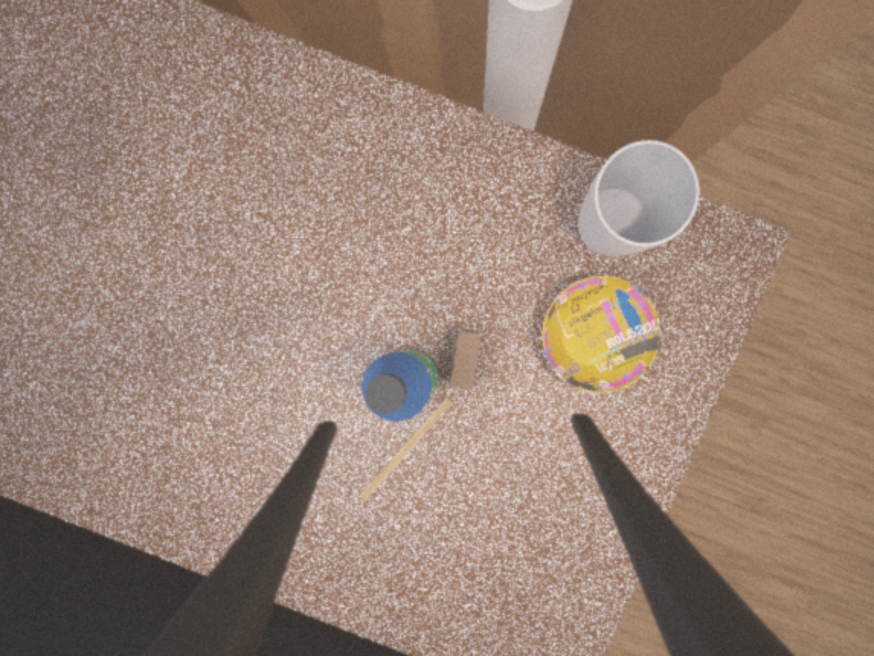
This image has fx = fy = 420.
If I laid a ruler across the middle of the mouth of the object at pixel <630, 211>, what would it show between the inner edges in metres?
about 0.08 meters
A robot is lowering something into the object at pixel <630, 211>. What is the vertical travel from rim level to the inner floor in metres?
about 0.09 meters
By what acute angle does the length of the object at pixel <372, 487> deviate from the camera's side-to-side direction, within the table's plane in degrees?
about 49 deg
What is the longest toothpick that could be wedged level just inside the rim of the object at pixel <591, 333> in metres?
about 0.12 meters
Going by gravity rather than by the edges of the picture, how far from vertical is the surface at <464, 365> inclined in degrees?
about 90 deg
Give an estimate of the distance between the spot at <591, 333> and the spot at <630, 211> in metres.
about 0.13 meters
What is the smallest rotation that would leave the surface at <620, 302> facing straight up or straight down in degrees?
about 39 deg
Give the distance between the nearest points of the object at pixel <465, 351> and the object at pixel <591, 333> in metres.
about 0.06 meters
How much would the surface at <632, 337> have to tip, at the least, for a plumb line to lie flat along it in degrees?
about 53 deg
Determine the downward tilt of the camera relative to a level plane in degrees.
about 85 deg
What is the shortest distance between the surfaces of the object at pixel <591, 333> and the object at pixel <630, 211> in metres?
about 0.02 meters
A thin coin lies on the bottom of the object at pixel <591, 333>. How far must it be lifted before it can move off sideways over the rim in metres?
about 0.03 meters
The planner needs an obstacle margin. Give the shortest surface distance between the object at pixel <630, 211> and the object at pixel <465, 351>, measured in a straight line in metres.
about 0.14 meters
